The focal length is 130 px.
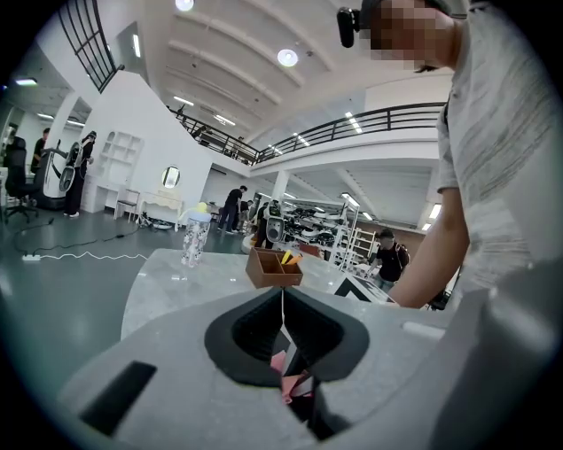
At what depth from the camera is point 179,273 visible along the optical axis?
0.38 metres

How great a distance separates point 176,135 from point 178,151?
414 millimetres

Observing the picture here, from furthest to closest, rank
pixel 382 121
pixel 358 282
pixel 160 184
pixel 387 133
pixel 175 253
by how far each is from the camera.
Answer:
pixel 160 184 → pixel 382 121 → pixel 387 133 → pixel 175 253 → pixel 358 282

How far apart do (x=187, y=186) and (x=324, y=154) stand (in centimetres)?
349.7

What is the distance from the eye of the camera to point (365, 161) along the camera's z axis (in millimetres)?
1931

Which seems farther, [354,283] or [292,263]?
[292,263]

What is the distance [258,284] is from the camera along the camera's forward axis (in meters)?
0.46

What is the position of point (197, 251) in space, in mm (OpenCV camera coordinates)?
(-299, 95, 428)

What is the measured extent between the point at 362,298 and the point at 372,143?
2.60 m

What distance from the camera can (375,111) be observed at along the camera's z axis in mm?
1860

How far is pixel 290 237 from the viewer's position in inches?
137.73

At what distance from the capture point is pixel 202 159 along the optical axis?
3.20 m

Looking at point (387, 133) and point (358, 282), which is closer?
point (358, 282)

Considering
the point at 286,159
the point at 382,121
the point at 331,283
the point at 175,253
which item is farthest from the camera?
the point at 286,159

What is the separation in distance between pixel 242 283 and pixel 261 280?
0.08m

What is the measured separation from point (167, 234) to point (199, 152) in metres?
2.33

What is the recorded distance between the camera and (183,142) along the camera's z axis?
8.744ft

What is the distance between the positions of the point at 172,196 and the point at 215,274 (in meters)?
3.42

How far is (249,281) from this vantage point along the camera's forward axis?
50.1cm

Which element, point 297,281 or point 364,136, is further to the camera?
point 364,136

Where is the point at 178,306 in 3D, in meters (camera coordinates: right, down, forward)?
(-0.251, 0.200, 0.252)

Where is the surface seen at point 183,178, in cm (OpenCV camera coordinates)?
(-256.0, -119.6, 290.8)

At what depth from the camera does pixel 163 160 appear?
2442 mm
